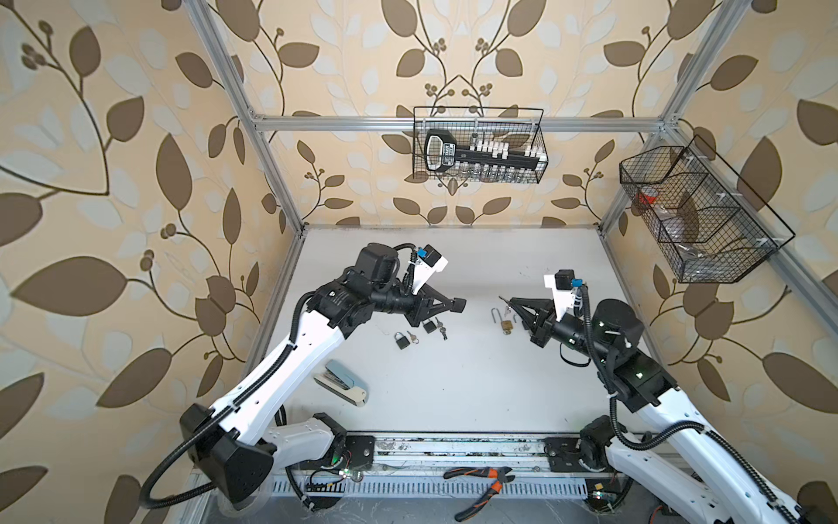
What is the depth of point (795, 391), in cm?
61.4
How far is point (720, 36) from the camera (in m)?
0.75
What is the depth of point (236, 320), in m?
0.89
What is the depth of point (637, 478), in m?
0.58
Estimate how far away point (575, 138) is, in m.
0.98
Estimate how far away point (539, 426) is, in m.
0.80
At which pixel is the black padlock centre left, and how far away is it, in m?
(403, 342), 0.935 m
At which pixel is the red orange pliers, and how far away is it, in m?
(501, 474), 0.722 m
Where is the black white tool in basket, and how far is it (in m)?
(441, 150), 0.858 m
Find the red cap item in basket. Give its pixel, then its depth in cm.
(648, 195), 89.3 cm
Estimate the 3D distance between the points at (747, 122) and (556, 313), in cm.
61.7
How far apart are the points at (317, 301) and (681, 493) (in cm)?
65.4
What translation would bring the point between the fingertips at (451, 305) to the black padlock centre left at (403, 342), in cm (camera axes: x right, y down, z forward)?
-12.4, 14.3, 26.4
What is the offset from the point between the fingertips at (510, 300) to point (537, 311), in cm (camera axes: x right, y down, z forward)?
3.9, 1.5, -5.4
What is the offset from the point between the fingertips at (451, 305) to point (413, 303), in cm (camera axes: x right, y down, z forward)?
-7.5, -1.4, -7.0
